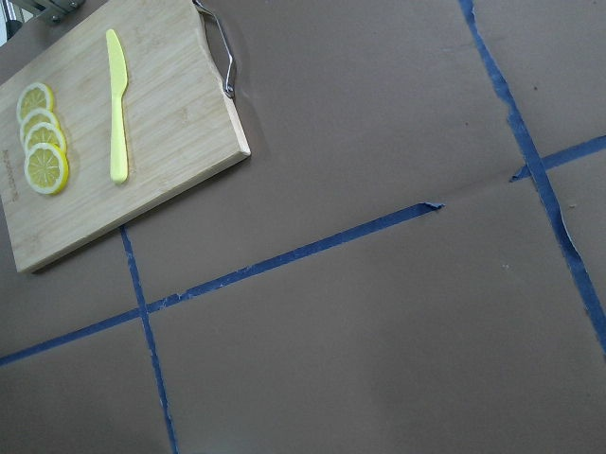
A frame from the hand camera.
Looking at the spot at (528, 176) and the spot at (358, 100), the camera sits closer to the spot at (528, 176).
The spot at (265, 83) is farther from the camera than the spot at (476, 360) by 9 cm.
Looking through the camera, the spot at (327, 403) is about 38 cm away.
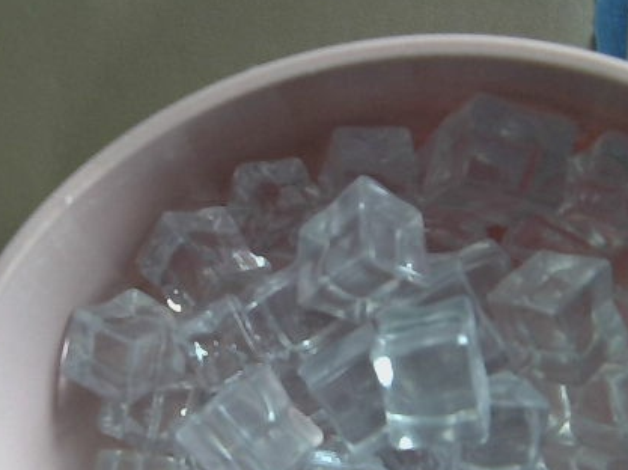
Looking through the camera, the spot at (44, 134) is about 22 cm away.
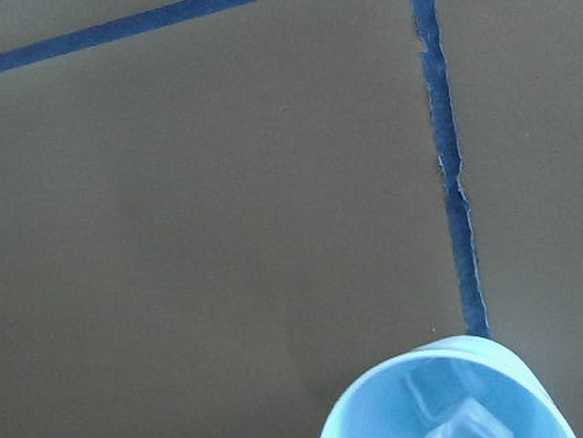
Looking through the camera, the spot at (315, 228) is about 28 cm away.
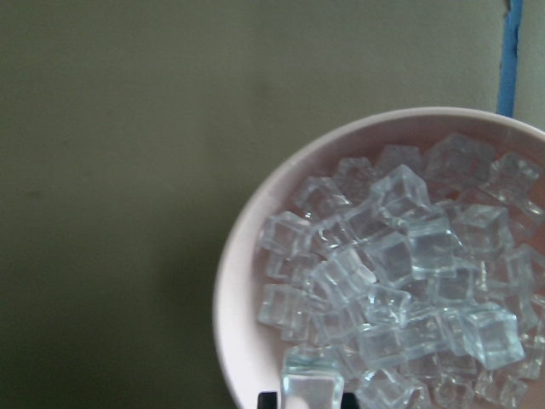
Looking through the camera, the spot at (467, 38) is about 25 cm away.
